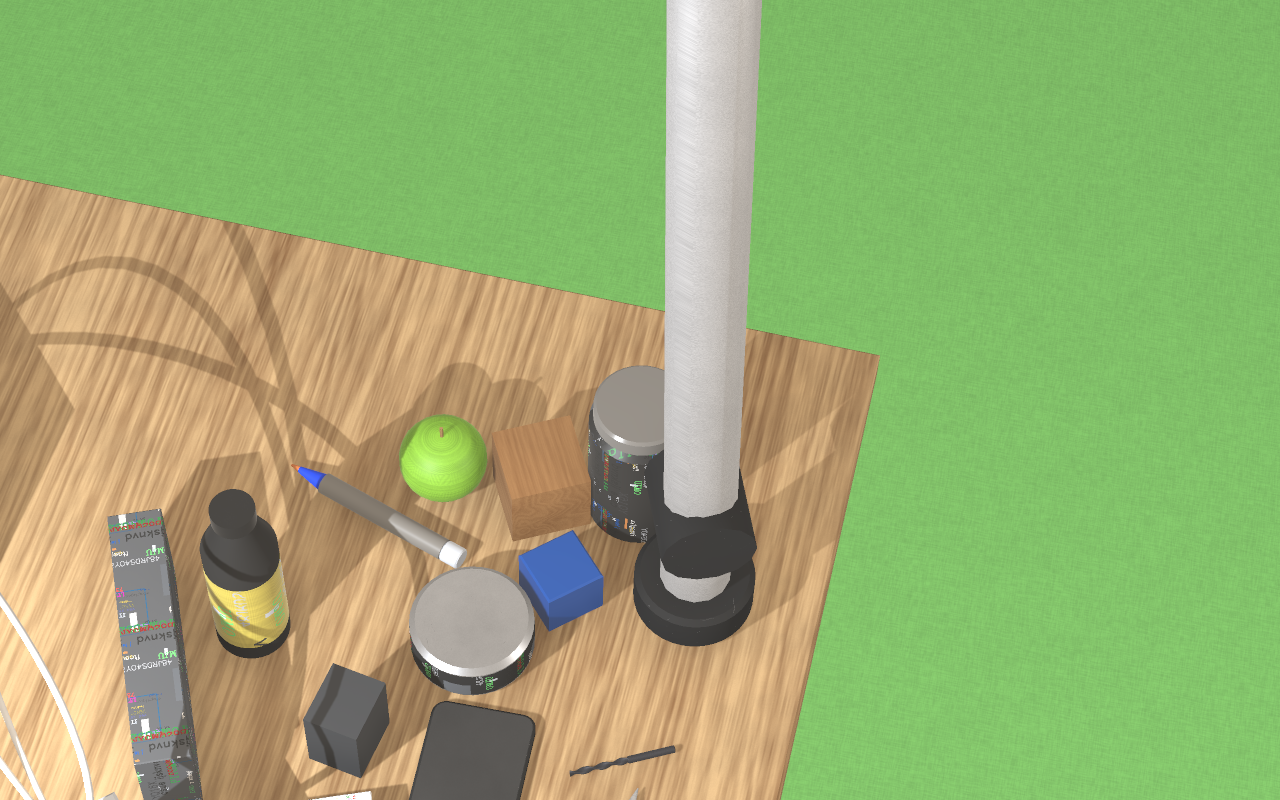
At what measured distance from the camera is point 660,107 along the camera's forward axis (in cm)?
313.0

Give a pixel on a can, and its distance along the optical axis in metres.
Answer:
(472,630), 1.898 metres

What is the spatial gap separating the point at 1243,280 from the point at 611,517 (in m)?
1.27

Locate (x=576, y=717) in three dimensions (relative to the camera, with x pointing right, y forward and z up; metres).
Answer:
(-0.043, 1.903, -0.215)

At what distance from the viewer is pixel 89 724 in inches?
74.44

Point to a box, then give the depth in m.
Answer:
(154, 658), 1.824 m

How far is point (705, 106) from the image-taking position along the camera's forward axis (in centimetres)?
147.2

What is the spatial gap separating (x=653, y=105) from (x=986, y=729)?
2.729 ft

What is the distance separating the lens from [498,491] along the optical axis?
6.548ft

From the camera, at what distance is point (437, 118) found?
3.11m

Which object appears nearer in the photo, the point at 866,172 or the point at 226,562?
the point at 226,562

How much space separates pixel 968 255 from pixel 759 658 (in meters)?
1.18

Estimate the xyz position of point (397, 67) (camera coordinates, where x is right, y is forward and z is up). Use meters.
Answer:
(-0.271, 3.152, 0.372)

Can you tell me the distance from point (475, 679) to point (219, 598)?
0.586 ft

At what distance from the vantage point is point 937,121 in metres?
3.13

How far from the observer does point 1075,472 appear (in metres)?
2.88

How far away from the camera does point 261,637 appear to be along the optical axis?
1900mm

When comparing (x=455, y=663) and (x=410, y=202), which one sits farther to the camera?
(x=410, y=202)

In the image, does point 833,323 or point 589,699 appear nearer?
point 589,699
